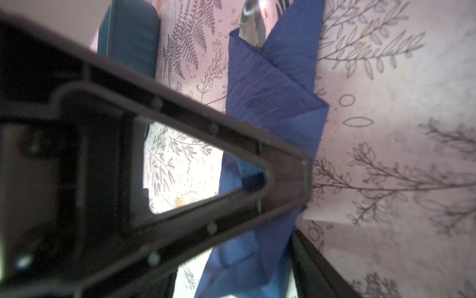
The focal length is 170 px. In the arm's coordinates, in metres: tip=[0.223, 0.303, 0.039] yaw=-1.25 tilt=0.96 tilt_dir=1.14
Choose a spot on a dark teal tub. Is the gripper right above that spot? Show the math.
Dark teal tub: at (131, 33)
Spot straight below the gripper: (263, 228)
Gap right in the image ~ -0.184 m
Gap up in the image ~ 0.217 m
Image right, in the arm's axes = (cos(yaw), sin(yaw)) = (cos(-1.25), sin(-1.25)) = (0.315, -0.949)
Image up, in the arm's axes = (-sin(yaw), cos(yaw)) = (0.949, 0.315)
Move = gap right * image right + gap up * image up = -0.184 * (0.315, -0.949) + 0.217 * (0.949, 0.315) = (0.148, 0.243) m
Goal = tip + move = (0.223, 0.303) + (0.148, 0.243) = (0.371, 0.546) m
Distance to move = sqrt(0.148**2 + 0.243**2) = 0.285 m
Lined up (within 0.02 m)? 0.285 >= 0.02, so no
